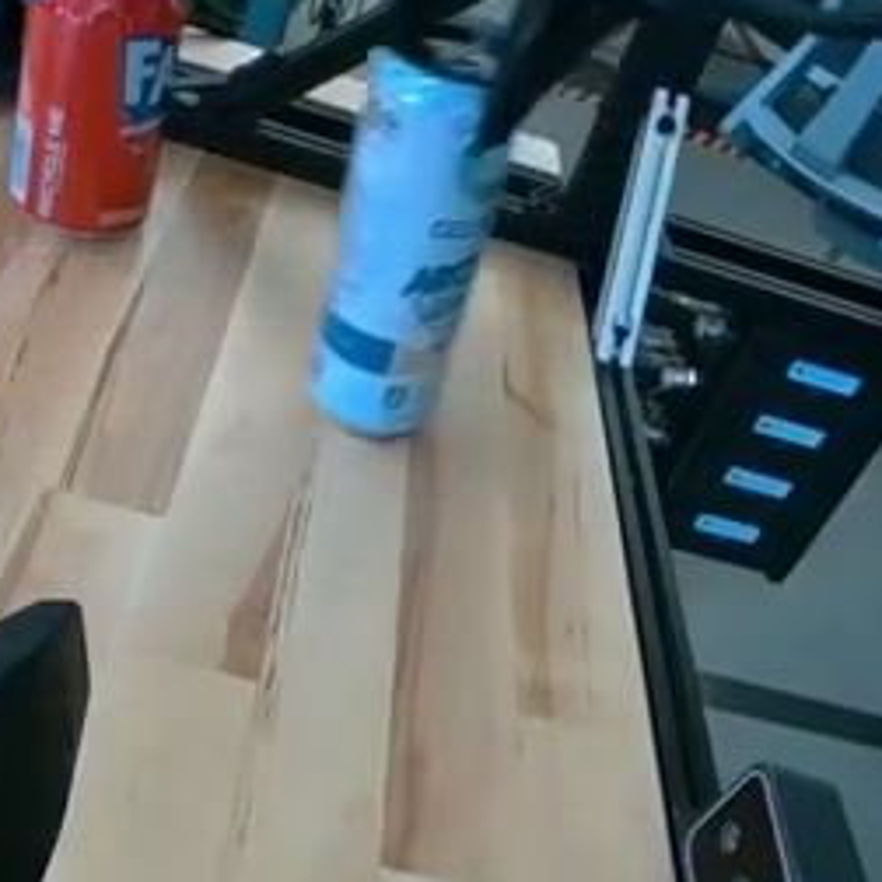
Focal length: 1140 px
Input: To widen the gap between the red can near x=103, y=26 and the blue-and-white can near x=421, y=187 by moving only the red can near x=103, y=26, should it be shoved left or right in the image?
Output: left
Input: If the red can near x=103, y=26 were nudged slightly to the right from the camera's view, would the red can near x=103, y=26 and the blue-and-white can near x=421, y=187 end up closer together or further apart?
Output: closer together
